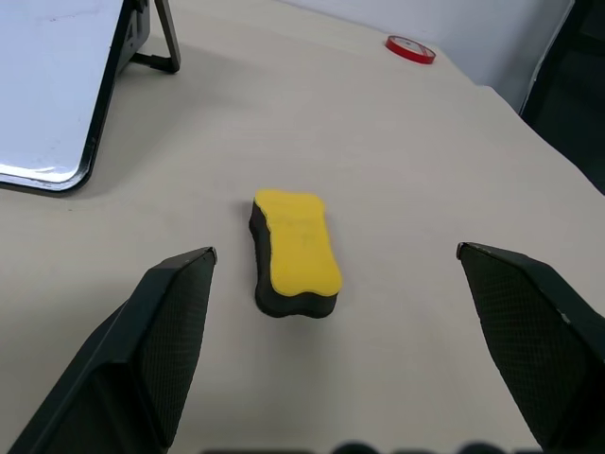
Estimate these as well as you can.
1. How far would I have to move to get from the eraser located at (295, 252) to the spot at pixel (215, 258) in a straight line? In metres, please.
Estimated: 0.068 meters.
2. How far is the eraser located at (295, 252) from where the picture was taken? In metres, please.
Roughly 0.169 meters.
3. Which sits further from the lens, the spot at pixel (188, 119) or the spot at pixel (253, 286)?
The spot at pixel (188, 119) lies farther out.
4. What's the camera depth reading for the spot at pixel (215, 258)? In metres, please.
Its depth is about 0.105 meters.
5. Depth reading at the spot at pixel (38, 150)? In metres, please.
Estimated at 0.171 meters.
